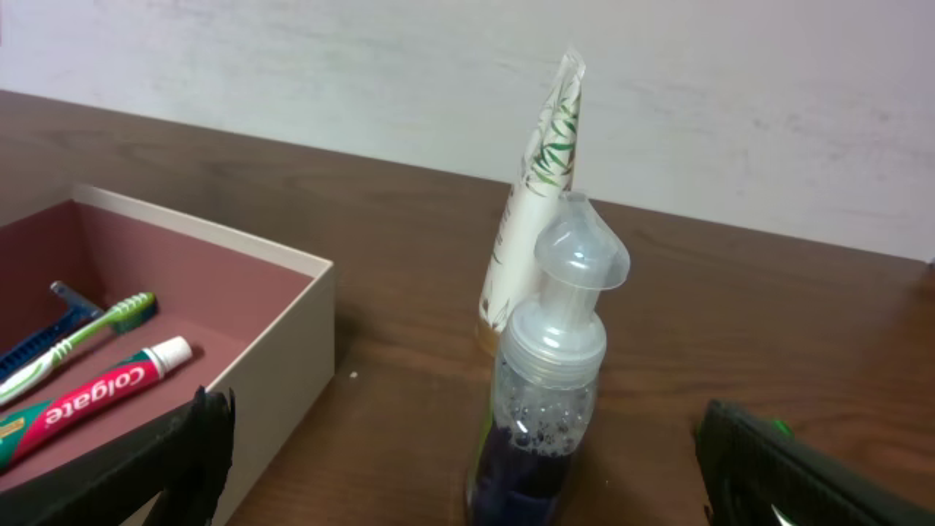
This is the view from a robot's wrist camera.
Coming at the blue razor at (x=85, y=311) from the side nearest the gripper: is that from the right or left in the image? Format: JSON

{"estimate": "right"}

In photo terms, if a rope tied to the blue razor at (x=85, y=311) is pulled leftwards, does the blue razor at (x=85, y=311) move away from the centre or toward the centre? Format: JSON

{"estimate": "away from the centre"}

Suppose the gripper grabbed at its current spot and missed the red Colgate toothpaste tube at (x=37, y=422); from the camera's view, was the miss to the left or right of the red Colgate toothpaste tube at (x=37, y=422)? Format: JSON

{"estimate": "right"}

